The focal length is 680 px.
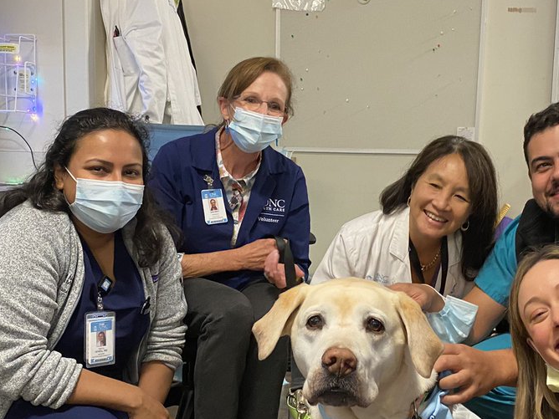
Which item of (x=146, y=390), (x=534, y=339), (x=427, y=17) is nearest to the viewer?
(x=534, y=339)

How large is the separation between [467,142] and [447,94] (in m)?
1.88

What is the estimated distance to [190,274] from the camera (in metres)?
2.35

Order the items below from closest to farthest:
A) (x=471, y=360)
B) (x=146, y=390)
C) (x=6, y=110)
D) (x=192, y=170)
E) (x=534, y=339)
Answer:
1. (x=534, y=339)
2. (x=471, y=360)
3. (x=146, y=390)
4. (x=192, y=170)
5. (x=6, y=110)

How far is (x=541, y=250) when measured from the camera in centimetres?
133

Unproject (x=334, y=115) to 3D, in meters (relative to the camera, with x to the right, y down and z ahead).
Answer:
(0.33, -0.55, 4.05)

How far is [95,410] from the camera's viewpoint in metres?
1.75

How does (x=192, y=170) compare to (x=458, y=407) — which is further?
(x=192, y=170)

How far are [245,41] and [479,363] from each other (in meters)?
2.99

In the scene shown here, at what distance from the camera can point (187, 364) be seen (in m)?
2.28

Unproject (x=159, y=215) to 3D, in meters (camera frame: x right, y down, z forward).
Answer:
(-0.36, 0.02, 2.10)

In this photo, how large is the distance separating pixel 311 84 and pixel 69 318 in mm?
2602

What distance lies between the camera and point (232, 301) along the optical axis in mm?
2180

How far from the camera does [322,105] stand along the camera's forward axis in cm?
406

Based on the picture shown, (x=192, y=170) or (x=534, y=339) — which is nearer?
(x=534, y=339)

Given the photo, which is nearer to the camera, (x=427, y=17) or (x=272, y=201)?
(x=272, y=201)

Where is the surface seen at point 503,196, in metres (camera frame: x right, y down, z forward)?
(1.32, -0.07, 3.93)

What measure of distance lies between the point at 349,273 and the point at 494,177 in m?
0.56

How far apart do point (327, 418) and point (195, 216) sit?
1122 millimetres

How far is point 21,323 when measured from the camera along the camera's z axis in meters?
1.67

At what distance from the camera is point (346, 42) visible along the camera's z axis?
13.2 feet

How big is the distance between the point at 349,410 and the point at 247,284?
101 centimetres

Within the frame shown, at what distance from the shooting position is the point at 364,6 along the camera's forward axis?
398 centimetres
